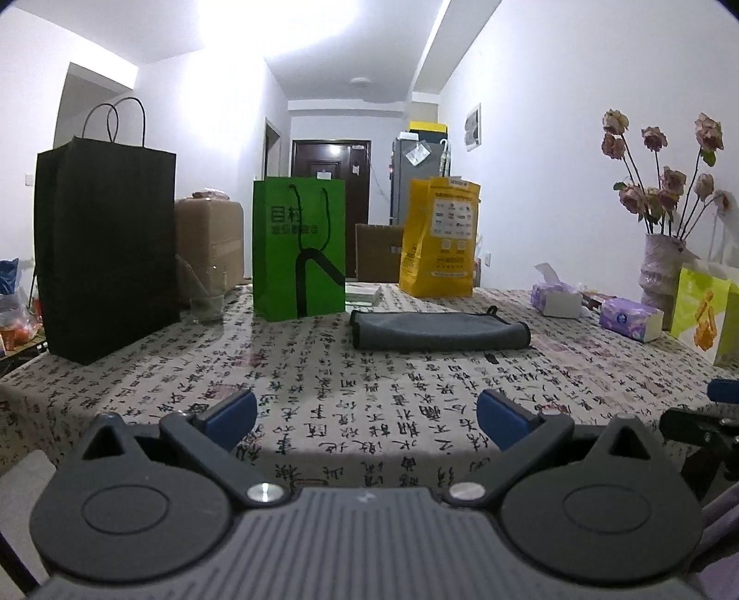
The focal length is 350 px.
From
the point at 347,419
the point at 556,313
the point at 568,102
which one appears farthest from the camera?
the point at 568,102

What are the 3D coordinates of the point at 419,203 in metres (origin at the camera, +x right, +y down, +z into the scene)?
(0.135, -0.270, 0.856)

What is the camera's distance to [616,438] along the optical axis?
68 mm

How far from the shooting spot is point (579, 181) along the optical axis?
115.6cm

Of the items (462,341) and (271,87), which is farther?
(271,87)

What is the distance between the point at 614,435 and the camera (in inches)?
2.70

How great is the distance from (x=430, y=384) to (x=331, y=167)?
5023 mm

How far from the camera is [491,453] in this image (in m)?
0.28

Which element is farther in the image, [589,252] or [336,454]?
[589,252]

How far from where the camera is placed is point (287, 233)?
617 millimetres

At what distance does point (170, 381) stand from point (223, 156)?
299.4cm

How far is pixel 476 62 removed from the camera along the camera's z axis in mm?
2159

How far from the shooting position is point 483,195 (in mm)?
2316

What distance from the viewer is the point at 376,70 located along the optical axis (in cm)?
333.3

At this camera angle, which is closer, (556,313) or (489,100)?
(556,313)

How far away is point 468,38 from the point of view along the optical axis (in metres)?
2.13

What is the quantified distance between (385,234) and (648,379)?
1329 mm

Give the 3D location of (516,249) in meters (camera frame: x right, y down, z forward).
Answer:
(0.853, -0.332, 1.829)

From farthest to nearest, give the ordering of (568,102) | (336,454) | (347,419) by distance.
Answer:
(568,102) > (347,419) > (336,454)

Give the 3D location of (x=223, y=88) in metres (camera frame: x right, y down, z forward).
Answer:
(-1.368, -2.097, 2.594)

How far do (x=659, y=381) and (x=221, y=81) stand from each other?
3.67 m

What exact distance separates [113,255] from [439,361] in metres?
0.52

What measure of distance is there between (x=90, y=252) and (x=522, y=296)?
104.1 centimetres
